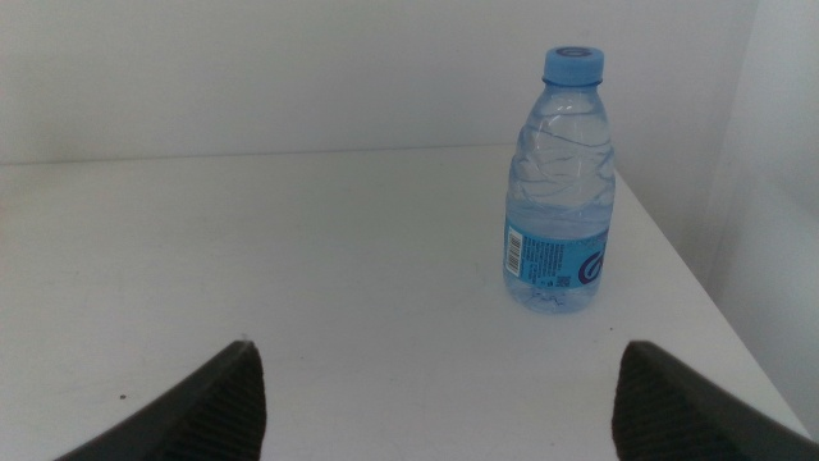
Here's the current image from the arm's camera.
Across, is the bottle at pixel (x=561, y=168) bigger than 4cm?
yep

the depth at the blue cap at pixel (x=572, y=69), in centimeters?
30.9

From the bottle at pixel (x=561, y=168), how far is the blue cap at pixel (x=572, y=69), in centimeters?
5.7

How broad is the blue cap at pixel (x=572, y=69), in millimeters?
30

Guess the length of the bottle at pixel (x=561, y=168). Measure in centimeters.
17.0

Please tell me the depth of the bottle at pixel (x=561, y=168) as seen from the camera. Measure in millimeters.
337

